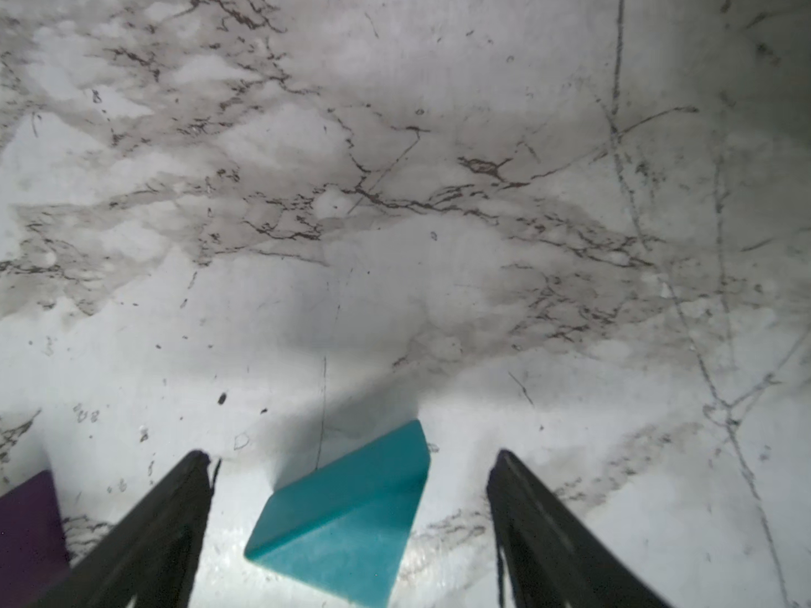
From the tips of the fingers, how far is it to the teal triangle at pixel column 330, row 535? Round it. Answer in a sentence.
From the end effector fingertips to the teal triangle at pixel column 330, row 535 it is 0.02 metres.
